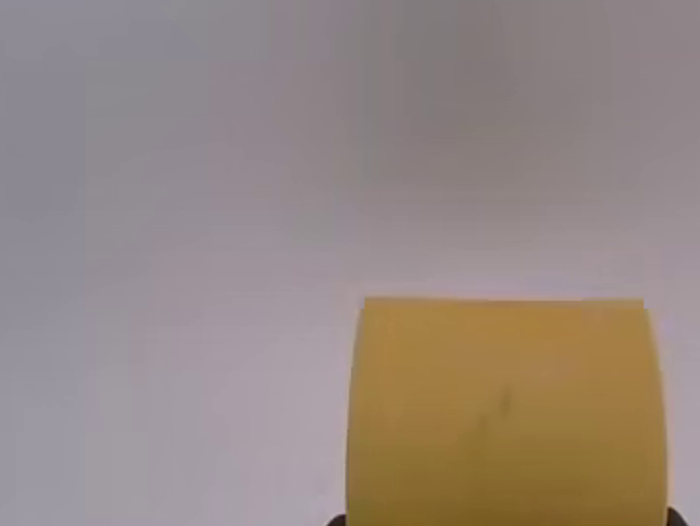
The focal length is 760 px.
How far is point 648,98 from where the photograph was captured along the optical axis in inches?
6.42

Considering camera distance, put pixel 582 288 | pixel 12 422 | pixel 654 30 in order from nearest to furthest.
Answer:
pixel 654 30 < pixel 582 288 < pixel 12 422

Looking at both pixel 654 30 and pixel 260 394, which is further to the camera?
pixel 260 394

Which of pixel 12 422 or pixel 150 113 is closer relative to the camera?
pixel 150 113

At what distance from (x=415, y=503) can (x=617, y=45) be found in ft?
0.410

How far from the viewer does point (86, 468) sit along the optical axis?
210 millimetres

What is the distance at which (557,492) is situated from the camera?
7.0 centimetres

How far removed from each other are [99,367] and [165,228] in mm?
42

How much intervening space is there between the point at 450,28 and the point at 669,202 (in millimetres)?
65

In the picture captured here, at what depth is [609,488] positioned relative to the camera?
6.9 cm

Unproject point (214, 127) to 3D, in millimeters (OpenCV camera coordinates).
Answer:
(-30, -30, 177)

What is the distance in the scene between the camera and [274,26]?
6.62 inches

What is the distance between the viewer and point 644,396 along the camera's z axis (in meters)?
0.072

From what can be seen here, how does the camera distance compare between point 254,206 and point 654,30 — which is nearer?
point 654,30

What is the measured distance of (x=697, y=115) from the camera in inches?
6.42

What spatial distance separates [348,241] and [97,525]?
107 mm

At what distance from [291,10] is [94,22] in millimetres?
42

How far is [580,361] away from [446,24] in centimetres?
10.8

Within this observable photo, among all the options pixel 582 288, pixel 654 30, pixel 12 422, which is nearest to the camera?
pixel 654 30

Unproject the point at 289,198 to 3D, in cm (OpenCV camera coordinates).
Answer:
(-1.3, -1.5, 18.0)

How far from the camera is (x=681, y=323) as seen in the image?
179 millimetres

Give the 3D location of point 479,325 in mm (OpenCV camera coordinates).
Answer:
(14, 7, 80)

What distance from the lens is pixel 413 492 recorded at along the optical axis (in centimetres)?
7.2
